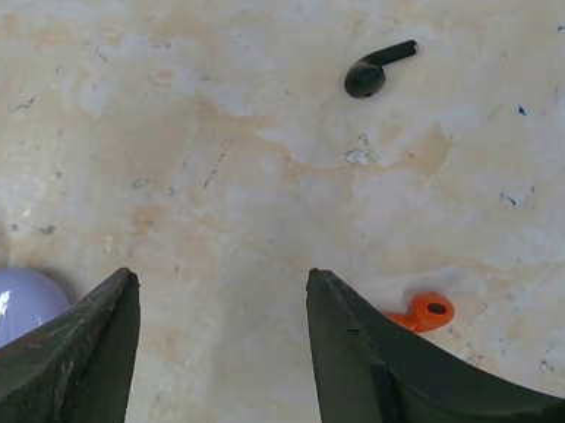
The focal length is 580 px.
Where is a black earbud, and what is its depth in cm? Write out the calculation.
Pixel: (363, 81)
Endpoints: (349, 94), (401, 43)
Size in pixels = sqrt((401 - 349)^2 + (94 - 43)^2) = 73 px
Physical size ≈ 2.9 cm
Distance from the camera = focal length * physical size / size in pixels = 580 * 2.9 / 73 = 23.0 cm
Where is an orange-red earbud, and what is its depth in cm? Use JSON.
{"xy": [432, 311], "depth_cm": 20.6}
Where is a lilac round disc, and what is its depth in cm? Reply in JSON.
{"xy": [5, 303], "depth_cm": 21.2}
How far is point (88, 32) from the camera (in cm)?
23.9
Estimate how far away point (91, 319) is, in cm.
10.5
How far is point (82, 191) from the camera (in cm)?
23.3
